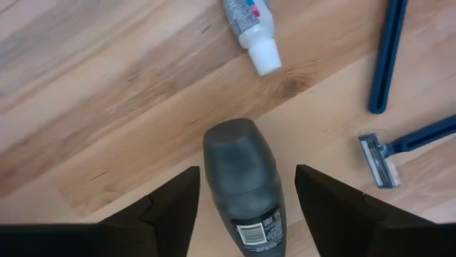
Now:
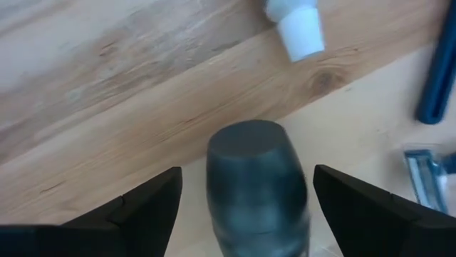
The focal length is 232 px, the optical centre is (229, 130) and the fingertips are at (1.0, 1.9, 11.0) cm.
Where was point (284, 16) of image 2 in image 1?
[251, 46]
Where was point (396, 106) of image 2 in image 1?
[351, 101]
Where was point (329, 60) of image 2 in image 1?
[293, 70]
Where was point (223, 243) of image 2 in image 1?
[219, 207]
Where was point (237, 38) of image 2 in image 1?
[222, 61]
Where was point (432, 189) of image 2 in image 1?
[380, 164]
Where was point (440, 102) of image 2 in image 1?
[382, 96]
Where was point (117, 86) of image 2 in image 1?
[140, 101]
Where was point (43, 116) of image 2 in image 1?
[92, 125]
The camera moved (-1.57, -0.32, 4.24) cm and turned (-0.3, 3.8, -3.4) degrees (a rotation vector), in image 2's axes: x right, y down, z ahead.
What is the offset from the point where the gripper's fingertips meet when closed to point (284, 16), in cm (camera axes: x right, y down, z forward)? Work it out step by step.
Match in image 1: (251, 46)
Lens distortion: small
With the camera's turn undone = (251, 46) rotated by (0.3, -3.8, 3.4) degrees = (241, 46)
Parallax in x = 241 − 284 = -43 px
Pixels from centre = 241 − 229 = 12 px
Depth = (focal length × move right − pixels from centre × move ahead) ÷ parallax = (232 × (-1.57) − 12 × 4.24) ÷ (-43) = (-364.24 − 50.88) ÷ (-43) = -415.12 ÷ (-43) = 9.7 cm
Right of the camera = (x − centre x) × depth ÷ focal length = (284 − 229) × 9.7 ÷ 232 = 2.3 cm
Down from the camera = (y − centre y) × depth ÷ focal length = (16 − 130) × 9.7 ÷ 232 = -4.8 cm
Offset = (right, down, depth) − fingertips = (2.3, -4.8, 9.7) − (1.0, 1.9, 11.0) = (1.3, -6.7, -1.3) cm
Between the fingers? no
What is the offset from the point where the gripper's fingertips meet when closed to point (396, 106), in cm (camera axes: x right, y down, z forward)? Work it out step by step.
Match in image 1: (351, 101)
Lens distortion: small
With the camera's turn undone = (351, 101) rotated by (0.3, -3.8, 3.4) degrees = (334, 107)
Parallax in x = 334 − 396 = -62 px
Pixels from centre = 334 − 229 = 105 px
Depth = (focal length × move right − pixels from centre × move ahead) ÷ parallax = (232 × (-1.57) − 105 × 4.24) ÷ (-62) = (-364.24 − 445.2) ÷ (-62) = -809.44 ÷ (-62) = 13.1 cm
Right of the camera ≈ 9.6 cm
Down from the camera ≈ -1.4 cm
Offset = (right, down, depth) − fingertips = (9.6, -1.4, 13.1) − (1.0, 1.9, 11.0) = (8.6, -3.3, 2.1) cm
Between the fingers? no
